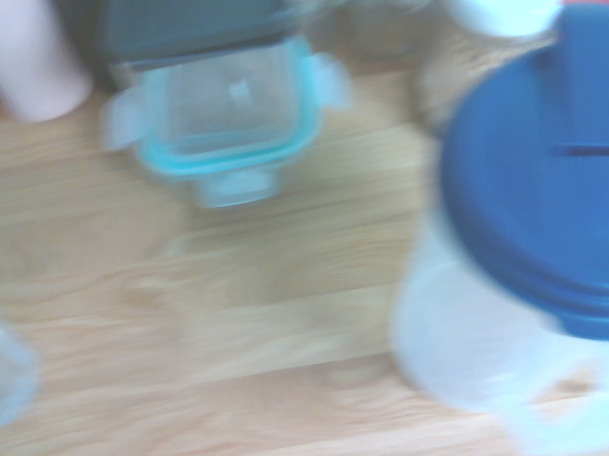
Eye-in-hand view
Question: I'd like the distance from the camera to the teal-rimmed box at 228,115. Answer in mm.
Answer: 424mm

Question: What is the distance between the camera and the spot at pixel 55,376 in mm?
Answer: 404mm

